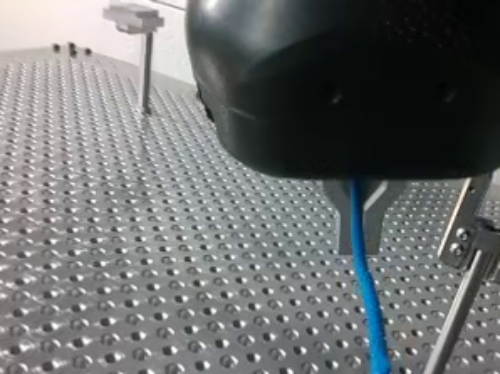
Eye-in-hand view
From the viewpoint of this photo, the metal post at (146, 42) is 558 mm away.
